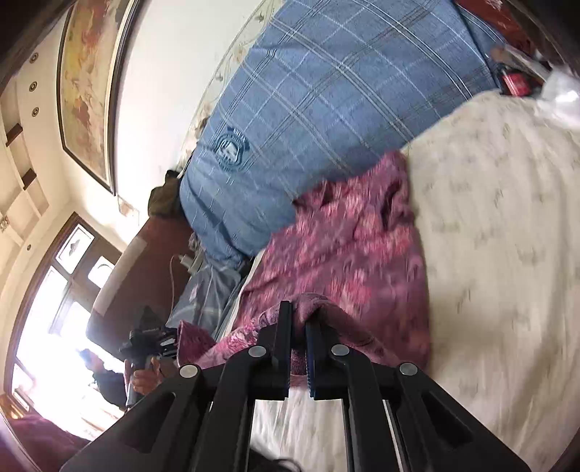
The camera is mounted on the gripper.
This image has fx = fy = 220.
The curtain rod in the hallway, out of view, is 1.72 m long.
Question: Is the distance from the camera to the spot at (150,98) smaller than the distance from the camera to the spot seen at (308,109)?
Answer: no

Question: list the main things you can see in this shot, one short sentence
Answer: There's a maroon patterned garment, blue plaid fabric, a cream sheet, a framed picture, a window and a hand with a black device.

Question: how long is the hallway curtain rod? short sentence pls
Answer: The hallway curtain rod is 1.72 m long.

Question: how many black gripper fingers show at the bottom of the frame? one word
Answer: Two

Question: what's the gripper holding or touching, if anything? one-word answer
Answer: Cloth

